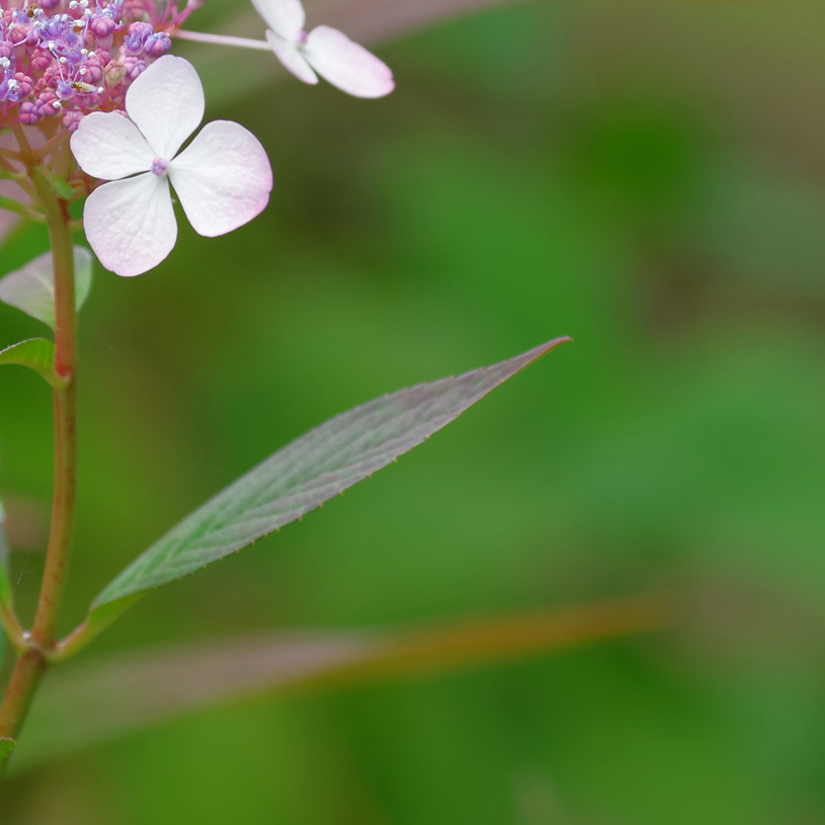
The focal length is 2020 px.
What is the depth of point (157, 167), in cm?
23.0
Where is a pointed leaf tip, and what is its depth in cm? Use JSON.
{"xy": [307, 477], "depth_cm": 23.7}
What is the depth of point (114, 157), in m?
0.229
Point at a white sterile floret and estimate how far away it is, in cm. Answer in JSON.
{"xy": [157, 162], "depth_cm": 23.0}
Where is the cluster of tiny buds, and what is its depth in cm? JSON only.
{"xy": [34, 44], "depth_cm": 24.2}
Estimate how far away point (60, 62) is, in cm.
23.9
